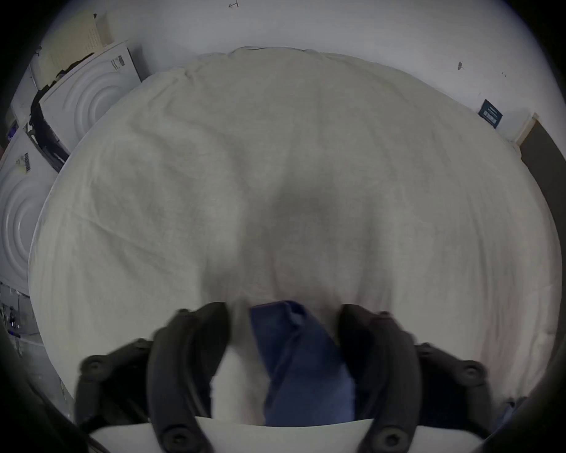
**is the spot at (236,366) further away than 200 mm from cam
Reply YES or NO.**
NO

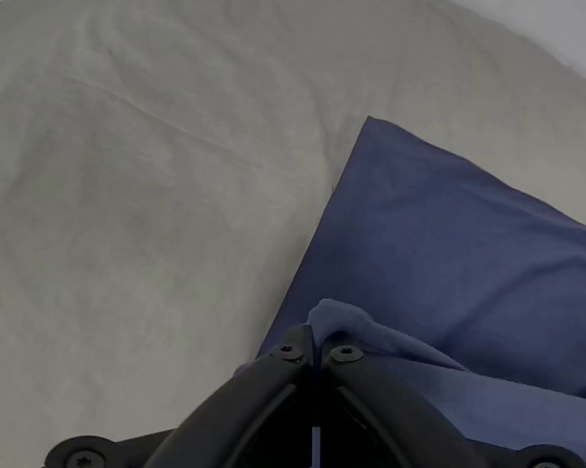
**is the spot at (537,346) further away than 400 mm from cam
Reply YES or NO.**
NO

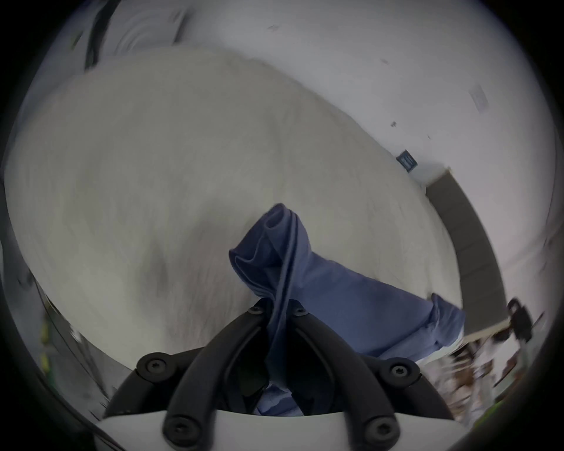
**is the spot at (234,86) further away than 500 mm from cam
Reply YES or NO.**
NO

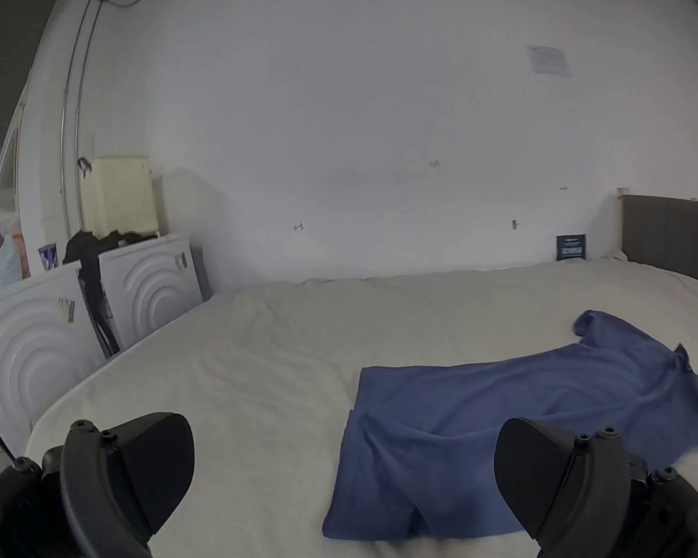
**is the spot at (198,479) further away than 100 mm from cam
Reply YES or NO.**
YES

